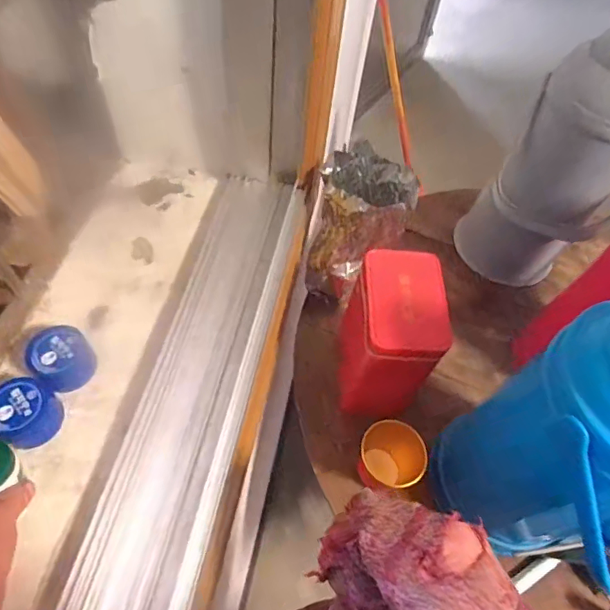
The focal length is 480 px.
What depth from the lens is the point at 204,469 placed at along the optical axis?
456mm

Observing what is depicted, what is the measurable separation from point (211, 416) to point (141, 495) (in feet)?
0.313

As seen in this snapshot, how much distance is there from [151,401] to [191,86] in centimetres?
38.7

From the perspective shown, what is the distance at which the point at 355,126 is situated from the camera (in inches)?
80.97

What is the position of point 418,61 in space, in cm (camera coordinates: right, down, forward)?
(53.0, -114.2, 228.0)

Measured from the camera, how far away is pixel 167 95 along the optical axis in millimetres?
632

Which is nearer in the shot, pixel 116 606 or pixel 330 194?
pixel 116 606

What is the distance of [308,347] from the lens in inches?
31.46

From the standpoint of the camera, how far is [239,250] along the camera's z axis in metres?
0.600

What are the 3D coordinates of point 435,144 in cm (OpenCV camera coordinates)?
(67.6, -83.1, 252.3)

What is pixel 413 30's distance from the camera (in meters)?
2.229

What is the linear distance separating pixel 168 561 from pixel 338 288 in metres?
0.446

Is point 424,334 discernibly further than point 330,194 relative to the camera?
No

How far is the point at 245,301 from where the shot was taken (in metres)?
0.559

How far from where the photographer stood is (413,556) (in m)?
0.322

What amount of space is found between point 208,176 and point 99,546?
0.485 meters

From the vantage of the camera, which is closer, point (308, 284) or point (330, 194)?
point (330, 194)

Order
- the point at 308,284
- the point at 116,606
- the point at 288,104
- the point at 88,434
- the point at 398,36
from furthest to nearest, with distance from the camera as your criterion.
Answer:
1. the point at 398,36
2. the point at 308,284
3. the point at 288,104
4. the point at 88,434
5. the point at 116,606

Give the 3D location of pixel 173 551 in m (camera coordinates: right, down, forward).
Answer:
(-0.115, 0.215, 0.420)

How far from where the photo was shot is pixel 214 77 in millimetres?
568

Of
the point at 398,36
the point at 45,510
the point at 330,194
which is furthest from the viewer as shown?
the point at 398,36

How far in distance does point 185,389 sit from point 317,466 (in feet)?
0.804

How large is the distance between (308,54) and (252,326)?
0.297 metres
